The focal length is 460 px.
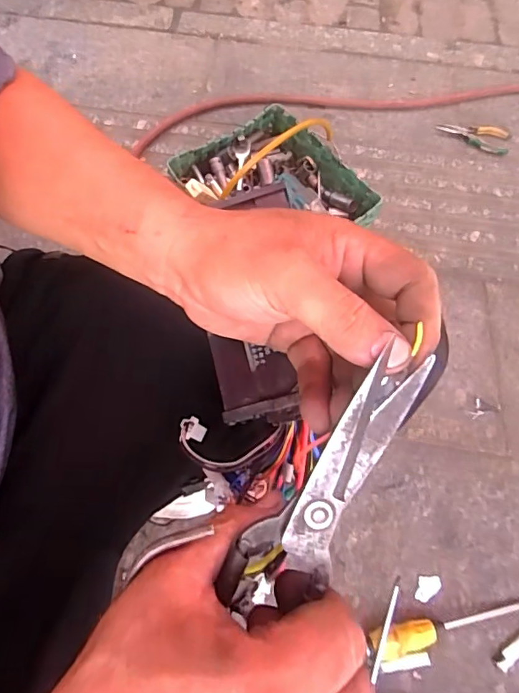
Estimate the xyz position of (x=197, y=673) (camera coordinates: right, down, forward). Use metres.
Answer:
(-0.026, 0.114, 0.213)

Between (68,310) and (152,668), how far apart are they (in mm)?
277

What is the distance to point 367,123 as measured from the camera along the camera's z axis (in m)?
1.002

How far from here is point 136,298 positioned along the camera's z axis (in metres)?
0.418

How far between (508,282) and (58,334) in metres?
0.834

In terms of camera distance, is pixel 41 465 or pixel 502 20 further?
pixel 502 20

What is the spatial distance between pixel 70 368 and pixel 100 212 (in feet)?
0.568

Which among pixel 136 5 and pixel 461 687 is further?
pixel 136 5

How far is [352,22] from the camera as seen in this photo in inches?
43.74

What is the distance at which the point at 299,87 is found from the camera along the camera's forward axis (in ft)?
3.317

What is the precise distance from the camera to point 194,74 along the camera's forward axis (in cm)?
100.3

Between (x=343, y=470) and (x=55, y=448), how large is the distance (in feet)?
0.787

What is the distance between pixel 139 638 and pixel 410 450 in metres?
0.662

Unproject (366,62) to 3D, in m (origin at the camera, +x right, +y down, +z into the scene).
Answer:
(0.278, -0.744, 1.072)

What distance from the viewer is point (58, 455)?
37.2 cm

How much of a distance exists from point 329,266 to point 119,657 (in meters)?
0.184

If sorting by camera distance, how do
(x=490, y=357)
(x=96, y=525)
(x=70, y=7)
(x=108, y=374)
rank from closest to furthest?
(x=96, y=525)
(x=108, y=374)
(x=490, y=357)
(x=70, y=7)

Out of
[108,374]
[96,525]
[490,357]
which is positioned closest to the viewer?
[96,525]

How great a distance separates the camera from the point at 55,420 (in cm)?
38.1

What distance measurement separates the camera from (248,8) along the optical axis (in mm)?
1099

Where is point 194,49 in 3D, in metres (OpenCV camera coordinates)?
(-0.170, -0.774, 1.031)

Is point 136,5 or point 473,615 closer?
point 473,615

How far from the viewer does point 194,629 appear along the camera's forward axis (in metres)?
0.227
